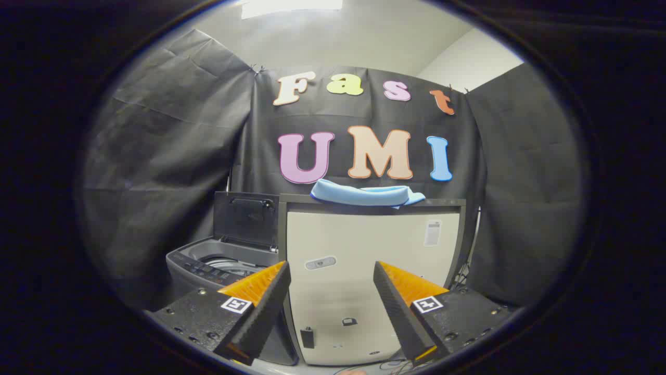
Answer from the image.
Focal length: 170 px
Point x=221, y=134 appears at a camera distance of 667 millimeters.
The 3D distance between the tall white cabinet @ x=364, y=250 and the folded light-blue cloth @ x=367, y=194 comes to 121 millimeters.
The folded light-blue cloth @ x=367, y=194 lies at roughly 260 millimeters from the camera.
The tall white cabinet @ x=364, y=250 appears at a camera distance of 293 millimeters.
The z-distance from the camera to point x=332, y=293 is 290 millimeters.
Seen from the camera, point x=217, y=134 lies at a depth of 646 millimeters.
